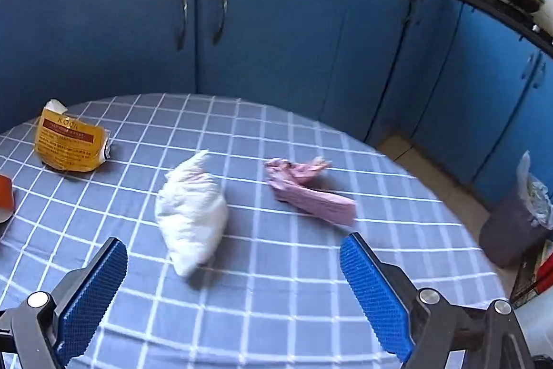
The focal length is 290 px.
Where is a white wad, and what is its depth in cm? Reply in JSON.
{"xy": [192, 210], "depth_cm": 17.3}
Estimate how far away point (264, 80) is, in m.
0.575
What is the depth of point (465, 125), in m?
0.962
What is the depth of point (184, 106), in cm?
29.7
